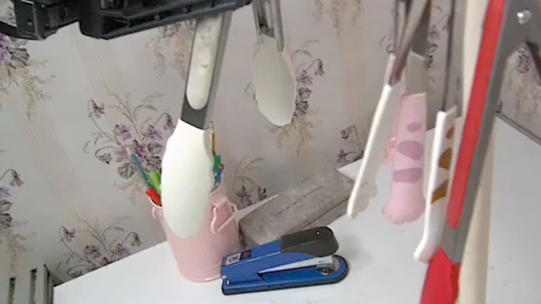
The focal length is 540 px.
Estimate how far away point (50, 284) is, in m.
0.77
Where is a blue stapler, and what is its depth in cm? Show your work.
Pixel: (295, 262)
Edges: (221, 266), (336, 254)
Size in the image = √((336 − 221)² + (266 − 254)²) = 116 px
Real size ≈ 13.9 cm
Distance = focal length × real size / size in the image = 540 × 13.9 / 116 = 64.7 cm
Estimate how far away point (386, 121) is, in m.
0.31
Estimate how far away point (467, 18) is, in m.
0.26
